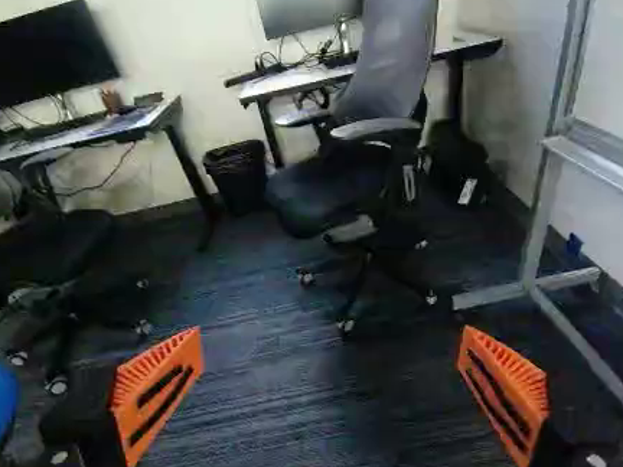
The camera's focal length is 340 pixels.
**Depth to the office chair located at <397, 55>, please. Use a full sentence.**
Seen from the camera, the office chair located at <397, 55> lies at a depth of 43.3 in.

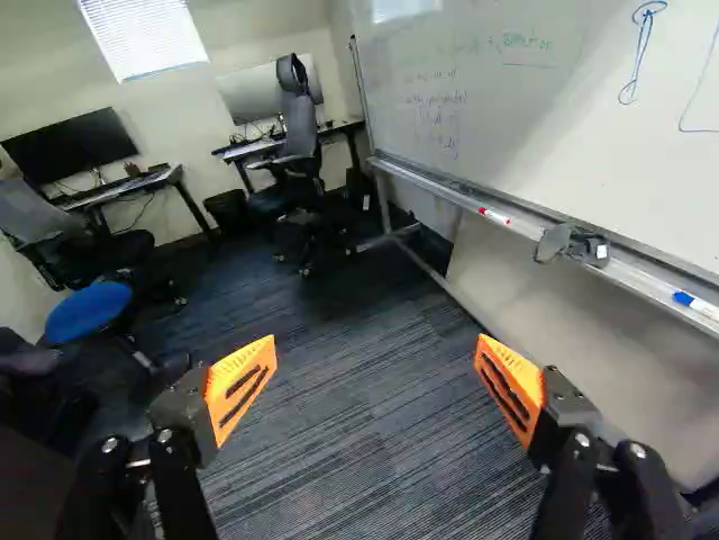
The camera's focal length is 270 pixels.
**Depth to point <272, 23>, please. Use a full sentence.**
Seen from the camera, point <272, 23> lies at a depth of 86.0 in.

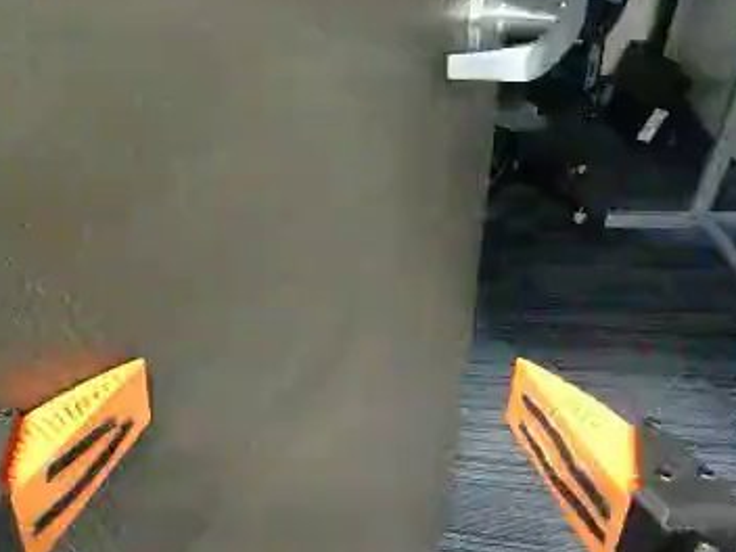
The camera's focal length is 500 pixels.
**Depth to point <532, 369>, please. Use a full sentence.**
Seen from the camera, point <532, 369> lies at a depth of 6.9 in.

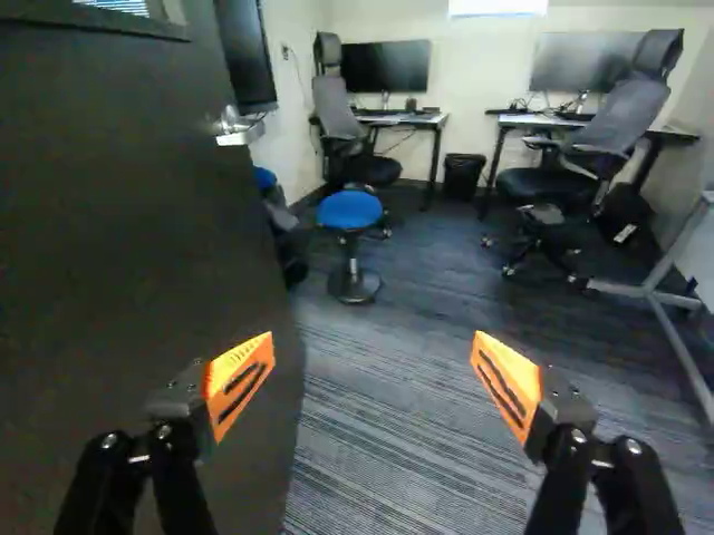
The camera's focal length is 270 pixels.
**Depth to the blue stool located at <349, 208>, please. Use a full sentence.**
Seen from the camera, the blue stool located at <349, 208> lies at a depth of 50.4 in.

